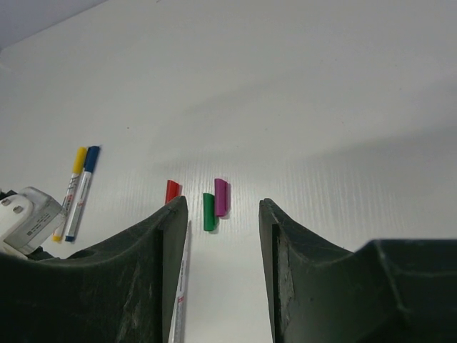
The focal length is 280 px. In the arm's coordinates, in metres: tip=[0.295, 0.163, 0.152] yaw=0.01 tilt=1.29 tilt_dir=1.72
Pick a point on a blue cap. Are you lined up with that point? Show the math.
Blue cap: at (93, 151)
Spot straight below the gripper: (292, 237)
Offset right in the image ≈ -0.286 m
Offset up in the image ≈ 0.137 m
Image right, in the arm's axes = (cos(yaw), sin(yaw)) = (cos(0.01), sin(0.01)) = (1.000, 0.010)
Image up, in the arm's axes = (-sin(yaw), cos(yaw)) = (-0.010, 1.000)
Move = offset right · image right + offset up · image up = -0.286 · (1.000, 0.010) + 0.137 · (-0.010, 1.000) = (-0.287, 0.134) m
Goal = tip + move = (0.295, 0.163) + (-0.287, 0.134) = (0.008, 0.297) m
Length of the move = √((-0.287)² + 0.134²) = 0.317 m
Lined up (within 0.02 m)? 0.317 ≥ 0.02, so no
